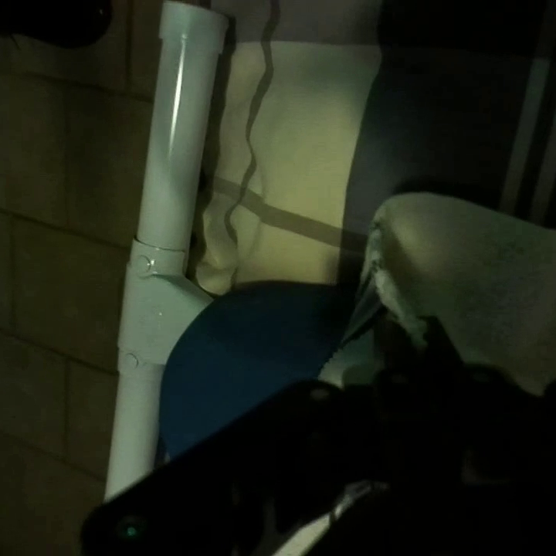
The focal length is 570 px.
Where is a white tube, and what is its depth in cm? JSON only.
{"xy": [194, 25], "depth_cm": 27.2}
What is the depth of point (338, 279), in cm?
24.4
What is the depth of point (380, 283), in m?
0.17
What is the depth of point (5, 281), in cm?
130.8
